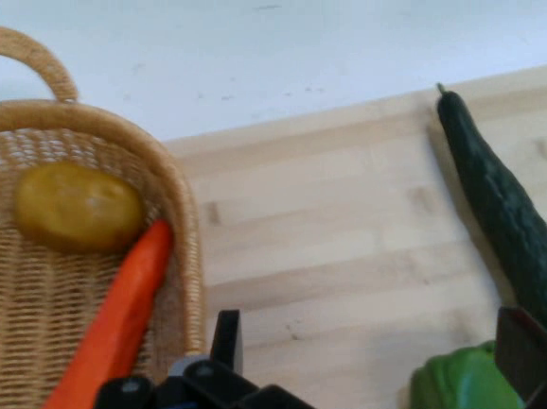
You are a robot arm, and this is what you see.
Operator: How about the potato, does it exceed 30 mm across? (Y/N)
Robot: Y
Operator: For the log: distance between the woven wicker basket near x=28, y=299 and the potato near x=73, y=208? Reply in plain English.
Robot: The straight-line distance between the woven wicker basket near x=28, y=299 and the potato near x=73, y=208 is 81 mm.
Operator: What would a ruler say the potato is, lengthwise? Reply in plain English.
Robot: The actual length of the potato is close to 85 mm.
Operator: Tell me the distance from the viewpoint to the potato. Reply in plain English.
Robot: The image puts the potato at a depth of 369 mm.
